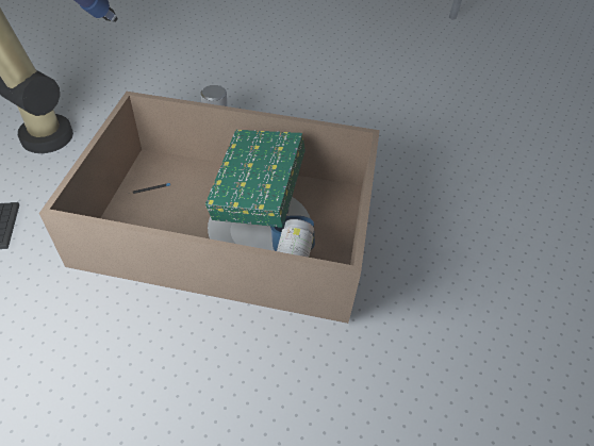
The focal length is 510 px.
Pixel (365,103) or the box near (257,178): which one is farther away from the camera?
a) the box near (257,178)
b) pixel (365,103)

b) pixel (365,103)

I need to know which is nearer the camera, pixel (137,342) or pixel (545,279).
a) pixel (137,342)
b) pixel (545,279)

a) pixel (137,342)

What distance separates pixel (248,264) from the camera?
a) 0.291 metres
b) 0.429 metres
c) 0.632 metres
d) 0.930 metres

d) 0.930 metres

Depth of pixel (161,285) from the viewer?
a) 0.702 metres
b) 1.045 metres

b) 1.045 metres

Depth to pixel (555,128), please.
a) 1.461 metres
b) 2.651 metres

a) 1.461 metres

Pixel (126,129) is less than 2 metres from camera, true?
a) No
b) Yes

b) Yes

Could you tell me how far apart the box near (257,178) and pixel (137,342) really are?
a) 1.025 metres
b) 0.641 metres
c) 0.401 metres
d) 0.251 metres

c) 0.401 metres

